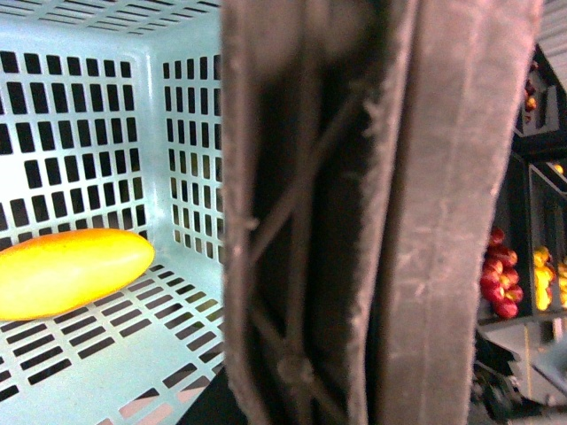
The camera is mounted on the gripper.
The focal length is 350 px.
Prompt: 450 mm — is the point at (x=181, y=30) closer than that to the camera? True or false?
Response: true

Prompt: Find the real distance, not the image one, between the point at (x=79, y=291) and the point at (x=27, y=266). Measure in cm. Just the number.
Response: 3.8

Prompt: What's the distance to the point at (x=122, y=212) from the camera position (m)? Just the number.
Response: 0.320

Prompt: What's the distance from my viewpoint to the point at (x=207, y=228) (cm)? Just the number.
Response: 31.4

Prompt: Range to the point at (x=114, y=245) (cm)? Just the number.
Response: 27.5

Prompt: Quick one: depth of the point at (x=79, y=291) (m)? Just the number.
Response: 0.256

